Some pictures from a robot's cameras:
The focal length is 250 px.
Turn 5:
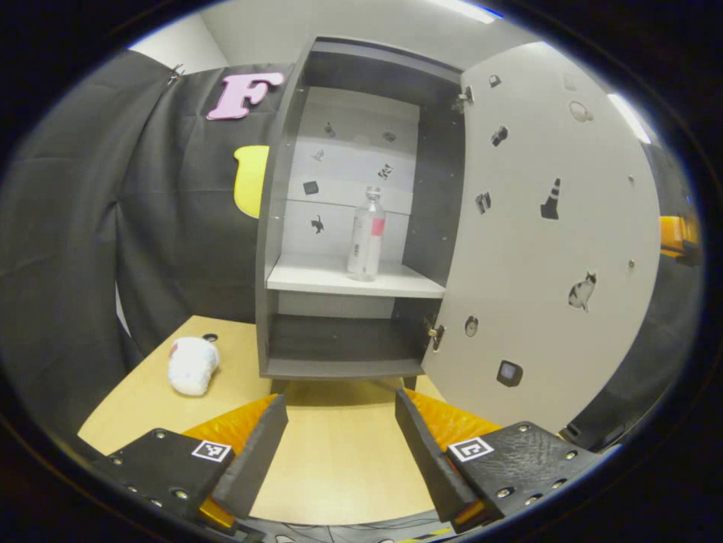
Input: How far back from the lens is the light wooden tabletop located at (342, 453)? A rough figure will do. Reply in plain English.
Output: The camera is separated from the light wooden tabletop located at (342, 453) by 37 cm.
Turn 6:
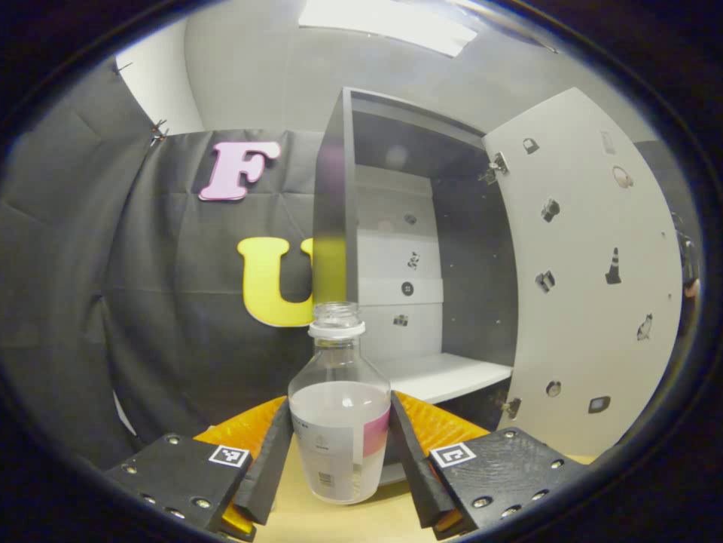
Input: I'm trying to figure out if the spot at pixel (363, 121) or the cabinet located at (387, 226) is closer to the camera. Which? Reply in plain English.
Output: Between the spot at pixel (363, 121) and the cabinet located at (387, 226), the one closer to the camera is the spot at pixel (363, 121).
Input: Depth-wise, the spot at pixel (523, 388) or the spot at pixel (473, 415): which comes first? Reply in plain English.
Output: Of the spot at pixel (473, 415) and the spot at pixel (523, 388), the one nearer the lens is the spot at pixel (523, 388).
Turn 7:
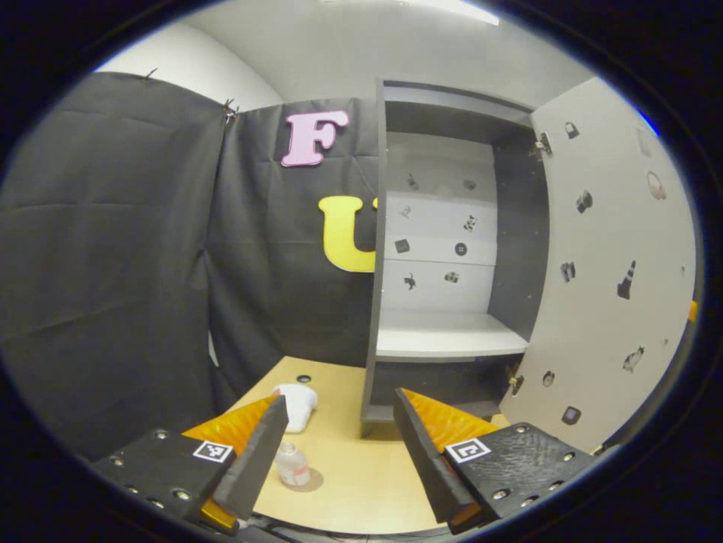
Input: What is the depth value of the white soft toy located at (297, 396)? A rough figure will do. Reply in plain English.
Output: Along the camera's viewing axis, the white soft toy located at (297, 396) is 59 cm out.
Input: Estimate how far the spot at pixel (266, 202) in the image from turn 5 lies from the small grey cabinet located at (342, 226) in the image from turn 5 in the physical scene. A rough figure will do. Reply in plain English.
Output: The actual distance between the small grey cabinet located at (342, 226) in the image from turn 5 and the spot at pixel (266, 202) in the image from turn 5 is close to 35 cm.
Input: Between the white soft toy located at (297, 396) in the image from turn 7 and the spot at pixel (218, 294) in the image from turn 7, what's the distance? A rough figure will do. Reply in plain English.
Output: The distance of the white soft toy located at (297, 396) in the image from turn 7 from the spot at pixel (218, 294) in the image from turn 7 is about 65 cm.
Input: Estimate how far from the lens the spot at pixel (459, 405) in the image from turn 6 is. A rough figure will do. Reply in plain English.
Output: The spot at pixel (459, 405) in the image from turn 6 appears at a camera distance of 55 cm.
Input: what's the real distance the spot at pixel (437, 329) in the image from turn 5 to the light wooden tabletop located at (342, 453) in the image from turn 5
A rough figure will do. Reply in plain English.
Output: In the real scene, the spot at pixel (437, 329) in the image from turn 5 and the light wooden tabletop located at (342, 453) in the image from turn 5 are separated by 37 cm, point to point.
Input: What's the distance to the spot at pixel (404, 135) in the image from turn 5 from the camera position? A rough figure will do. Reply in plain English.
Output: Along the camera's viewing axis, the spot at pixel (404, 135) in the image from turn 5 is 65 cm out.
